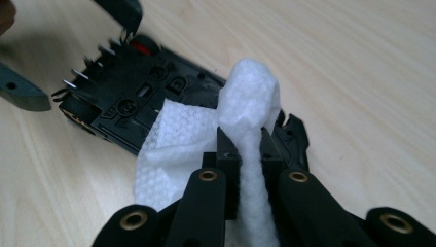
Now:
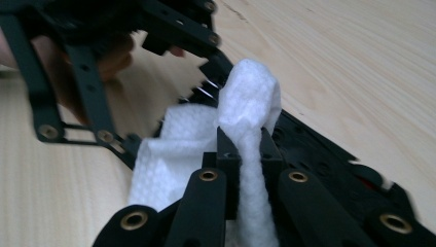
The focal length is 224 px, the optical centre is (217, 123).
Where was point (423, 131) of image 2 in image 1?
[325, 77]
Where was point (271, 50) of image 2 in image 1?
[194, 11]
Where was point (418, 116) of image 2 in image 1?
[323, 64]
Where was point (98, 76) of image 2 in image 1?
moved
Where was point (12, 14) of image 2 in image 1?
out of view
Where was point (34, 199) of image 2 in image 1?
out of view
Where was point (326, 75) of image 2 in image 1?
[245, 32]
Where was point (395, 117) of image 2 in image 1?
[303, 67]
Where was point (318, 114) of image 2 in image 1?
[231, 69]
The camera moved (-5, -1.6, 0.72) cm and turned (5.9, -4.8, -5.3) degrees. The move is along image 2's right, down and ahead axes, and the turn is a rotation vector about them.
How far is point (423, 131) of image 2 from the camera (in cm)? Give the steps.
Match in image 1: (325, 77)
Lens distortion: small
With the camera's turn undone = (325, 77) rotated by (-5.9, 4.8, 5.3) degrees = (350, 110)
Shift in x = 350 - 423 = -73 px
Pixels from centre = 350 - 217 = 133 px
Depth = (focal length · move right - pixels from centre · move ahead) / shift = (224 · (-5) - 133 · 0.72) / (-73) = (-1120 - 95.76) / (-73) = -1215.76 / (-73) = 16.7 cm
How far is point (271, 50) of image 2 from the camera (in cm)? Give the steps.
Match in image 1: (194, 11)
Lens distortion: small
With the camera's turn undone = (194, 11) rotated by (-5.9, 4.8, 5.3) degrees = (222, 38)
Shift in x = 222 - 271 = -49 px
Pixels from centre = 222 - 217 = 5 px
Depth = (focal length · move right - pixels from centre · move ahead) / shift = (224 · (-5) - 5 · 0.72) / (-49) = (-1120 - 3.6) / (-49) = -1123.6 / (-49) = 22.9 cm
